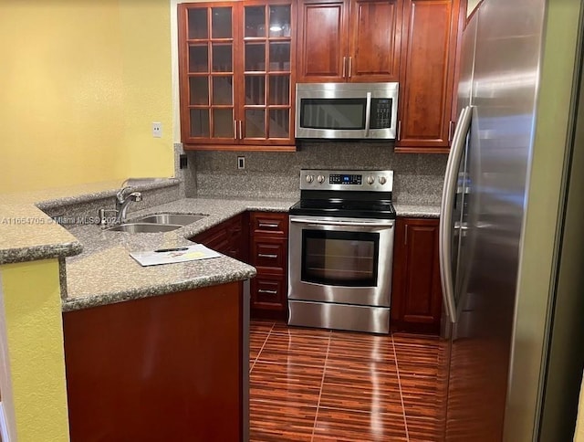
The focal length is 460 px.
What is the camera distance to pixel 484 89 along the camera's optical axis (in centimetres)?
125

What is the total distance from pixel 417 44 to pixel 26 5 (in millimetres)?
3086

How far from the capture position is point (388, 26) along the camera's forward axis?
3287mm

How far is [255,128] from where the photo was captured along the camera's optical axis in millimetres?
3629

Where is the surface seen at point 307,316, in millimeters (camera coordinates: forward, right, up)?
(3467, 113, -717)

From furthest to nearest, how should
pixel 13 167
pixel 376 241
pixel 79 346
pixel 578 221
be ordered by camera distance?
pixel 13 167 → pixel 376 241 → pixel 79 346 → pixel 578 221

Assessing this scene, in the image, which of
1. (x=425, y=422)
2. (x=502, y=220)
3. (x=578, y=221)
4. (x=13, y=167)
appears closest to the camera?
(x=578, y=221)

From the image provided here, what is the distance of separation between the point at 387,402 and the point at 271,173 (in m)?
2.18

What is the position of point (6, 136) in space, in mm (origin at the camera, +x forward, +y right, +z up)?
(3873, -2397, 710)

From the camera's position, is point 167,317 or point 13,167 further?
point 13,167

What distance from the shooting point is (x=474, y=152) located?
51.8 inches

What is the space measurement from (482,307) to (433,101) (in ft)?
8.18

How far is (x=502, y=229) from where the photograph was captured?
98cm

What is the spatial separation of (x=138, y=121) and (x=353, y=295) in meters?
2.12

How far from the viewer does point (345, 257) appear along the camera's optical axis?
334 centimetres

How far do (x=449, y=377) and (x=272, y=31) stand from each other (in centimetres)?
277

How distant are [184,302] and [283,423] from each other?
3.60ft

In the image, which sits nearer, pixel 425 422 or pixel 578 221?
pixel 578 221

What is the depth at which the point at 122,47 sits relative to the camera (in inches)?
140

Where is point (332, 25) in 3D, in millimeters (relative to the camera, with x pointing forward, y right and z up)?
(3346, 295, 1421)

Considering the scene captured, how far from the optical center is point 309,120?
3.46 metres

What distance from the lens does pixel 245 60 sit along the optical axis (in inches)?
139

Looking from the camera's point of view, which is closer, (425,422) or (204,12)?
(425,422)
